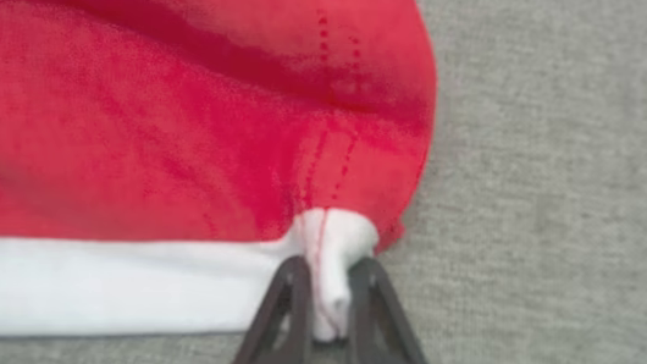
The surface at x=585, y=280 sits 97 mm from the camera.
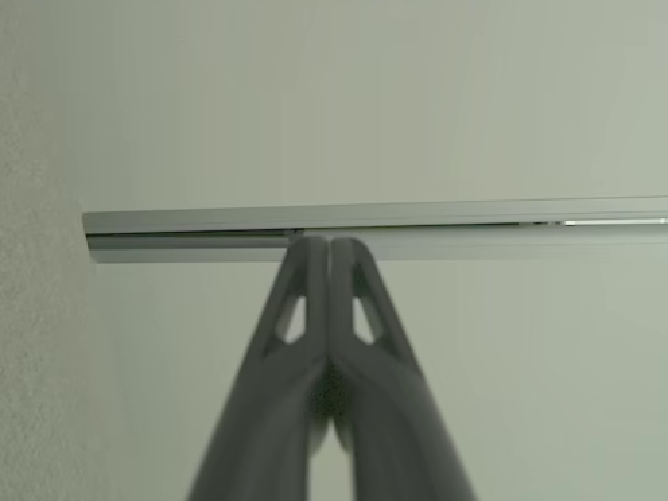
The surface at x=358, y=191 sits 722 mm from the camera.
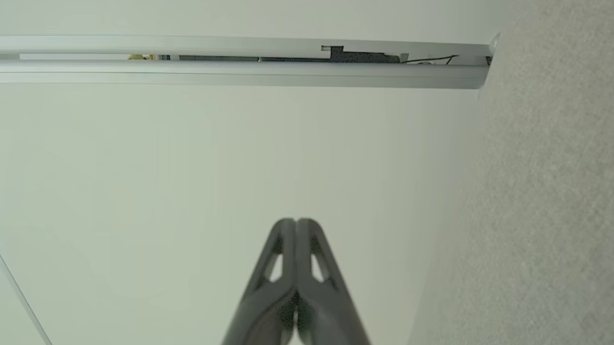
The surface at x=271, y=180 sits 765 mm from the camera.
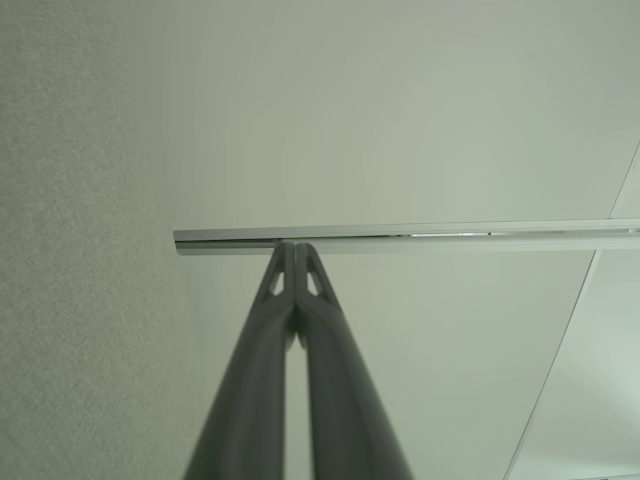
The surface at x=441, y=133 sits 649 mm from the camera.
